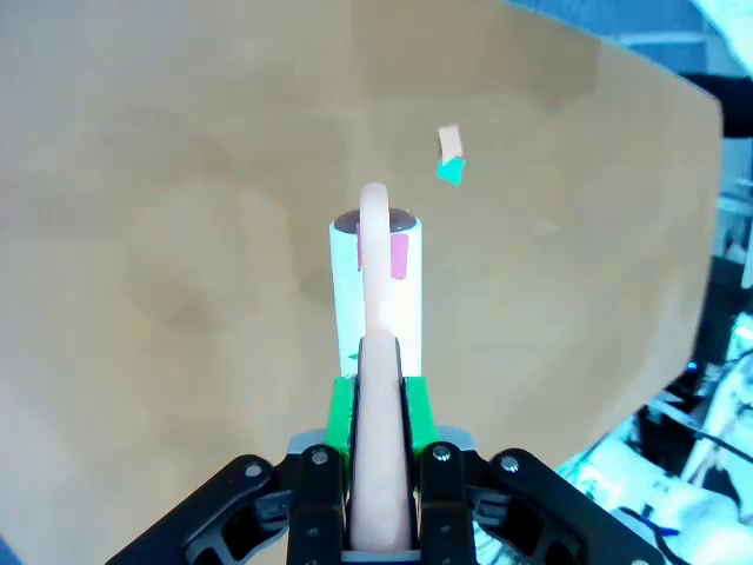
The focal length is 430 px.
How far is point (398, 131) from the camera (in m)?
0.300
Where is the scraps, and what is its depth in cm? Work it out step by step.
Pixel: (451, 159)
Endpoints: (451, 125), (451, 183)
Size in the image = 183 − 125 = 58 px
Real size ≈ 4.7 cm
Distance = focal length × real size ÷ size in the image = 430 × 4.7 ÷ 58 = 34.8 cm
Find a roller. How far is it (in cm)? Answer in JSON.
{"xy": [378, 284], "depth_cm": 15.7}
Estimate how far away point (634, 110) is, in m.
0.440
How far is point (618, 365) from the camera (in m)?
0.572
